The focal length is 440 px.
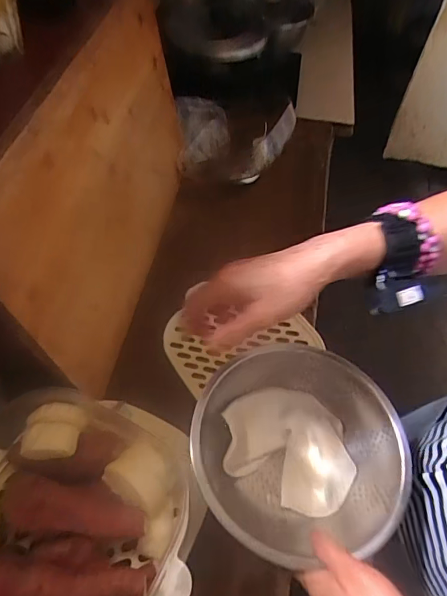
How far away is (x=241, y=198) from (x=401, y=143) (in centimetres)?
97.4

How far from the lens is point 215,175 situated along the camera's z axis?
0.902 meters

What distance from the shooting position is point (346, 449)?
53.1 cm

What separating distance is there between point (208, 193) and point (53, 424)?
62.1cm

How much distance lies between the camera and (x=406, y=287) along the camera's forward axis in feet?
1.325

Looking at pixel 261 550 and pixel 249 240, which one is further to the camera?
pixel 249 240

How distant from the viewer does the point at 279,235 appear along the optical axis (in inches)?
45.23

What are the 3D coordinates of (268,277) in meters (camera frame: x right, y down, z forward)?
(0.040, -0.019, 0.392)

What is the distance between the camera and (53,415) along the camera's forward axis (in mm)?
469

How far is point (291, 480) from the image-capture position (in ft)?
1.678

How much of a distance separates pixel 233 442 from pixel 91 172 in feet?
1.277

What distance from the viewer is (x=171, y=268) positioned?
3.677 feet

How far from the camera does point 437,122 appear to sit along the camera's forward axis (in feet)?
5.105

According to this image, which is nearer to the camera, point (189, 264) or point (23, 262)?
point (23, 262)

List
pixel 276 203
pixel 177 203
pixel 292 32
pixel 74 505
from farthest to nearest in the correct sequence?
pixel 292 32 → pixel 276 203 → pixel 177 203 → pixel 74 505

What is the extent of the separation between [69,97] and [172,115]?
1.223ft

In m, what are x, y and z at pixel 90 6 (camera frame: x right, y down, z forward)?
(-0.200, -0.439, 0.636)

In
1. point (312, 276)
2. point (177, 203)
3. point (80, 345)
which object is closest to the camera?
point (312, 276)

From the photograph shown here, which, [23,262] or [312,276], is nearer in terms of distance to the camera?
[312,276]

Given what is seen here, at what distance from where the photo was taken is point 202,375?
2.222ft

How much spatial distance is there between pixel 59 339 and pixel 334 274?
341 millimetres

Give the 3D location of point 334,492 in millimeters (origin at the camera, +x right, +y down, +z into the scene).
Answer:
(123, 217, 504)

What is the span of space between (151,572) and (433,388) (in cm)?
133.9
